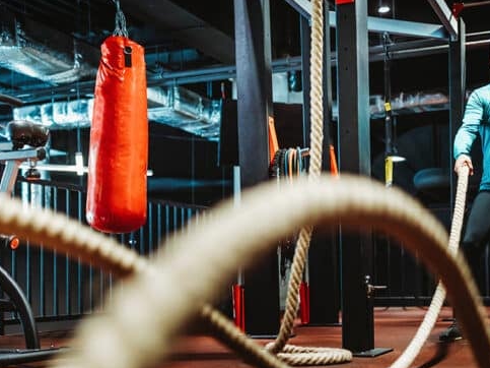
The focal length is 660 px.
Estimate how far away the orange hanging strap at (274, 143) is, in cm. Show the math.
Edges: (270, 116), (273, 161)
Real span across the line of sight ≈ 24.1 cm
Span in pixels = √((273 - 270)² + (161 - 116)²) = 45 px
Distance = focal length · real span / span in pixels = 660 · 24.1 / 45 = 353.5 cm
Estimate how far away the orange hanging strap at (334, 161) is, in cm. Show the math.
Edges: (330, 144), (334, 175)
Real span across the line of sight ≈ 19.8 cm
Span in pixels = √((334 - 330)² + (175 - 144)²) = 31 px
Distance = focal length · real span / span in pixels = 660 · 19.8 / 31 = 421.5 cm
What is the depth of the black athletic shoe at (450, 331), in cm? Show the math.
Edges: (438, 337), (462, 337)
Real span across the line of sight ≈ 12.9 cm
Span in pixels = 462 - 438 = 24 px
Distance = focal length · real span / span in pixels = 660 · 12.9 / 24 = 354.8 cm
